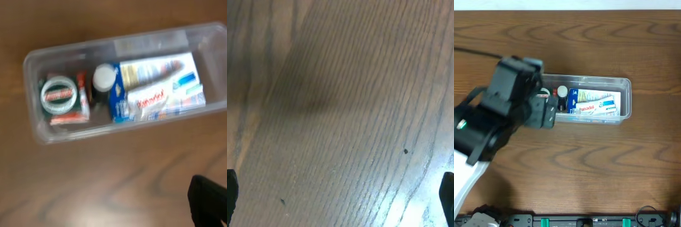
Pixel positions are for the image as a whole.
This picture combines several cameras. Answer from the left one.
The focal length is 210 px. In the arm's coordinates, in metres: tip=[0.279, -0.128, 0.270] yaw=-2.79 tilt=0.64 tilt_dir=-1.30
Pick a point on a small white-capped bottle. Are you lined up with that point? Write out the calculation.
Small white-capped bottle: pixel (103, 78)
Going straight down, the gripper lands at: (75, 160)
Error right in the image: about 0.035 m
Error up in the image: about 0.117 m
Image right, in the arm's axes = (cos(yaw), sin(yaw)) = (cos(-2.79), sin(-2.79)) = (-0.939, -0.344)
Image up, in the arm's axes = (-sin(yaw), cos(yaw)) = (0.344, -0.939)
Move = error right * image right + error up * image up = 0.035 * (-0.939, -0.344) + 0.117 * (0.344, -0.939) = (0.007, -0.122) m
Goal = tip + move = (0.279, -0.128) + (0.007, -0.122) = (0.286, -0.250) m
Length of the move = sqrt(0.007^2 + (-0.122)^2) = 0.122 m
Lined up (within 0.02 m)? 0.122 >= 0.02, so no
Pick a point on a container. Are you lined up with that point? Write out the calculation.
Container: pixel (217, 38)
Going straight down, the gripper lands at: (75, 160)
Error right in the image: about 0.229 m
Error up in the image: about 0.204 m
Image right, in the arm's axes = (cos(yaw), sin(yaw)) = (cos(-2.79), sin(-2.79)) = (-0.939, -0.344)
Image up, in the arm's axes = (-sin(yaw), cos(yaw)) = (0.344, -0.939)
Move = error right * image right + error up * image up = 0.229 * (-0.939, -0.344) + 0.204 * (0.344, -0.939) = (-0.145, -0.270) m
Goal = tip + move = (0.279, -0.128) + (-0.145, -0.270) = (0.134, -0.398) m
Length of the move = sqrt((-0.145)^2 + (-0.270)^2) = 0.306 m
Lined up (within 0.02 m)? 0.306 >= 0.02, so no
